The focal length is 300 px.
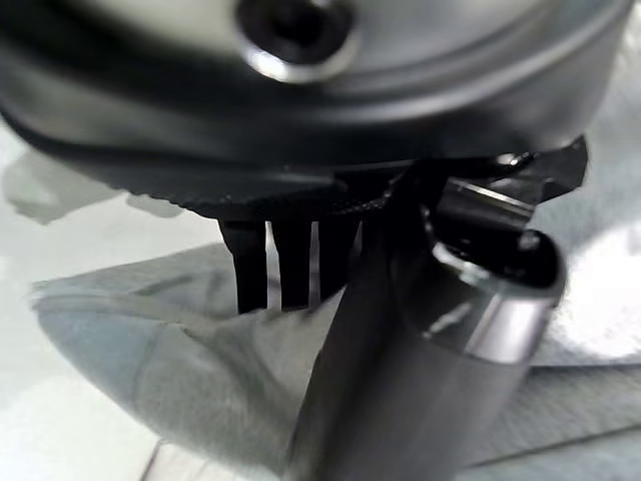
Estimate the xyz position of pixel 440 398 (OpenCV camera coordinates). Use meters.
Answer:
(0.023, 0.033, 0.068)

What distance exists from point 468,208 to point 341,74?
0.123 feet

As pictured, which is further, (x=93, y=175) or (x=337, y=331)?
(x=337, y=331)

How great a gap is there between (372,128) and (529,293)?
0.151 ft

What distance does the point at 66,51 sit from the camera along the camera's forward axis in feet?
0.13

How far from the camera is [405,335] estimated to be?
0.07 metres

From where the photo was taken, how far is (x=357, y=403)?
0.08 meters

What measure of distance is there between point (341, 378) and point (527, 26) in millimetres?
83

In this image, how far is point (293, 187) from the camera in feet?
0.23

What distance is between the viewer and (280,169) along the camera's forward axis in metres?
0.06

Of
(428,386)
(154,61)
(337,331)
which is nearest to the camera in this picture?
(154,61)

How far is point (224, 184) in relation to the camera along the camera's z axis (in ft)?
0.21

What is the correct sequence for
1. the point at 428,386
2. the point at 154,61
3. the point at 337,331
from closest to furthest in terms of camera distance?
1. the point at 154,61
2. the point at 428,386
3. the point at 337,331

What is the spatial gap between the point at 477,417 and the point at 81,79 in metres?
0.10

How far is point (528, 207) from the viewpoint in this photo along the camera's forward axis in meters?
0.07

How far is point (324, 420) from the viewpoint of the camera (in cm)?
9.1

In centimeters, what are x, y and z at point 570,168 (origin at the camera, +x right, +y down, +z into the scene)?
(5.3, -1.9, 6.8)

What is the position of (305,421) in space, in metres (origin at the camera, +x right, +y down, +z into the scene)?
(-0.010, 0.058, 0.104)

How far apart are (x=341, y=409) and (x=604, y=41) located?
0.304 feet

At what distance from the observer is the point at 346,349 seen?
0.08m

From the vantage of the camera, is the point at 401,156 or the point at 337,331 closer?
the point at 401,156

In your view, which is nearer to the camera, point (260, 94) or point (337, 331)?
point (260, 94)

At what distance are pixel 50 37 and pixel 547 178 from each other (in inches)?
3.48
